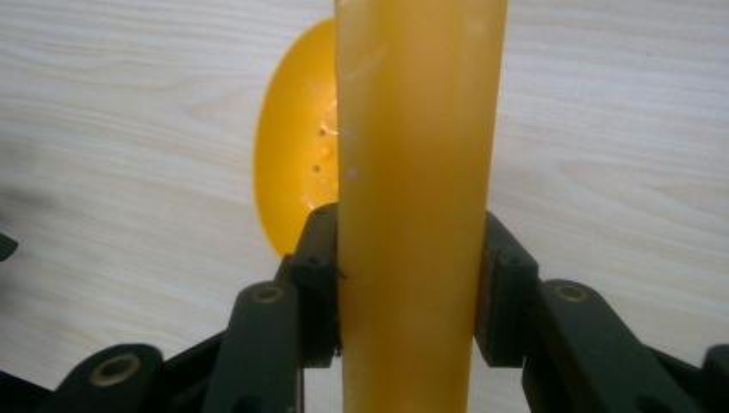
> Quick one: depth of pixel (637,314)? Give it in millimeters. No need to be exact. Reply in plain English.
Roughly 203 mm from the viewpoint.
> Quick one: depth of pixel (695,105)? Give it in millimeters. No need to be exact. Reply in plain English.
Roughly 190 mm from the viewpoint.
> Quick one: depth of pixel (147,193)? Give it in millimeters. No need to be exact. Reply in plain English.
Roughly 271 mm from the viewpoint.
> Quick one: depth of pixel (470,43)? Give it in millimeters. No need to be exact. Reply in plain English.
Roughly 65 mm from the viewpoint.
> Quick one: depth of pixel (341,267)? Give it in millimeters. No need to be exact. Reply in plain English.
Roughly 81 mm from the viewpoint.
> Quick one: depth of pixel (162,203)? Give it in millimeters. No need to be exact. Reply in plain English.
Roughly 269 mm from the viewpoint.
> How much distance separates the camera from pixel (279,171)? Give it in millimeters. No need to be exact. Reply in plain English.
Around 201 mm.
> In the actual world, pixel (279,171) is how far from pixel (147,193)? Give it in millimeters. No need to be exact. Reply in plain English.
About 133 mm apart.
